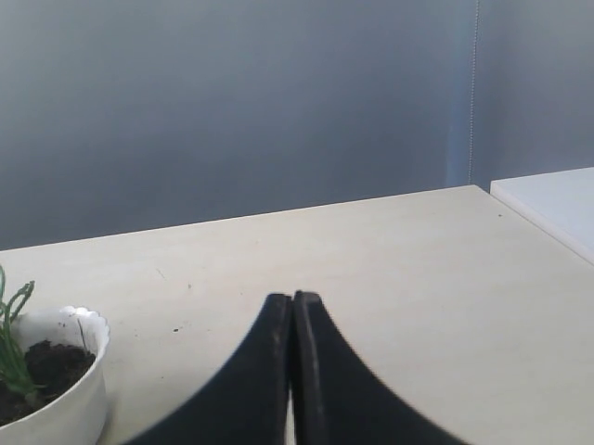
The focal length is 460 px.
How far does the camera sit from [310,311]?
0.338 feet

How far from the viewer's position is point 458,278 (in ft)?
1.666

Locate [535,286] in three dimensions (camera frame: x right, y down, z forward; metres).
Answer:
(0.251, 0.087, 0.483)

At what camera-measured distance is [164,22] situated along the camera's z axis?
85.5 centimetres

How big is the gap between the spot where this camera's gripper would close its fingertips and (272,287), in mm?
409

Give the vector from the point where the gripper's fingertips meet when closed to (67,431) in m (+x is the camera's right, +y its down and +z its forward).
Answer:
(-0.150, 0.118, 0.183)

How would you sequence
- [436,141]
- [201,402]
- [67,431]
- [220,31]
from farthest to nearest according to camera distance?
[436,141] → [220,31] → [67,431] → [201,402]

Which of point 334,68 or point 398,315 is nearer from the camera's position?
point 398,315

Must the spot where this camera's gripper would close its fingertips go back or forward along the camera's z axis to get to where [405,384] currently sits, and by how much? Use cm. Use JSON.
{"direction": "forward", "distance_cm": 26.0}

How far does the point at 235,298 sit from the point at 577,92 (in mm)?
696

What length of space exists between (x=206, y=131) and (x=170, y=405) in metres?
0.653

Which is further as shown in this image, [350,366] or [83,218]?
[83,218]

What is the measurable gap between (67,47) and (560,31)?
0.876m

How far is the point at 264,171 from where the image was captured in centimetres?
100.0

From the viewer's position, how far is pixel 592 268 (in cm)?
50.2

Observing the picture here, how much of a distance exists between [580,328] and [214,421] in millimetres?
455

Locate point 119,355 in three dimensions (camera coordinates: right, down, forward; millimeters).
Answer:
(-169, 145, 443)

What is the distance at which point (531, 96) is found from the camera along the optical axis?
0.869 metres

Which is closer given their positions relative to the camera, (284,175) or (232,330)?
(232,330)

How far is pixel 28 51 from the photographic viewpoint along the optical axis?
83.9 centimetres

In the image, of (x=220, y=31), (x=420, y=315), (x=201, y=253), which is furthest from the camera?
(x=220, y=31)

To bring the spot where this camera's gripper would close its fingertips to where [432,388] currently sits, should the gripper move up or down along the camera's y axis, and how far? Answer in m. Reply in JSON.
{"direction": "down", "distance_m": 0.117}

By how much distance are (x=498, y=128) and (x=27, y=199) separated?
3.197 feet

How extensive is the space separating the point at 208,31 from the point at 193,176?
29.5cm

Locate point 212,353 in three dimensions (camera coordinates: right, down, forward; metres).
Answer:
(-0.079, 0.141, 0.433)

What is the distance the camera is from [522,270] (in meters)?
0.511

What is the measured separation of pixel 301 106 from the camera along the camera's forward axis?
37.56 inches
